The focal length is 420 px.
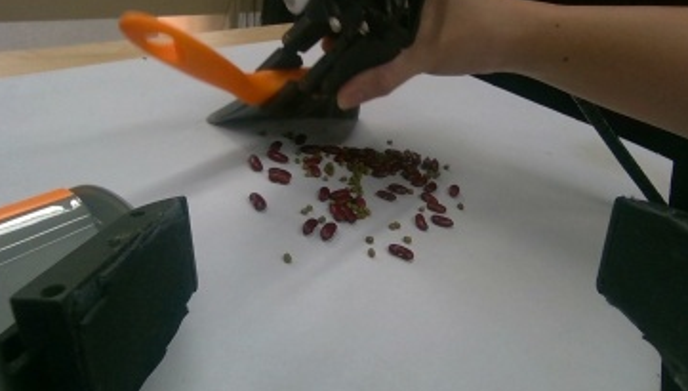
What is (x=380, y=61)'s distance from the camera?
26.7 cm

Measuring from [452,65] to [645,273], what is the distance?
0.236 metres

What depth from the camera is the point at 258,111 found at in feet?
1.111

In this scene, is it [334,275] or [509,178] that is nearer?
[334,275]

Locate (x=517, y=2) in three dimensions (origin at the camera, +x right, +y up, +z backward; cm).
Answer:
(11.7, 13.0, -27.8)

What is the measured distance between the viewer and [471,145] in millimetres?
428

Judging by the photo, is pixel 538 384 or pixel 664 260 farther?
pixel 538 384

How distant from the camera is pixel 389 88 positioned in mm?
275

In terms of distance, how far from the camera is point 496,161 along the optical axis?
40.9 cm

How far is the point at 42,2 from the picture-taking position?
1312 mm

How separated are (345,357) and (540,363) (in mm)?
108

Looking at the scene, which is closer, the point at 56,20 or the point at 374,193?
the point at 374,193

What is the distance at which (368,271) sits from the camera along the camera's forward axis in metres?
0.249

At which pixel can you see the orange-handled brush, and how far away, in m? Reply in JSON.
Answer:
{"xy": [199, 60], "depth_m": 0.257}

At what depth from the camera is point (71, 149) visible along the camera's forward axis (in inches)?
11.21

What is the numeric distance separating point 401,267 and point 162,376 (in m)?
0.144

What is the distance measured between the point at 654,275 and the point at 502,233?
0.243 metres

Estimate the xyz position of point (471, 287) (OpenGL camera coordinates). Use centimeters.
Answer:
(8.0, -5.7, -25.6)
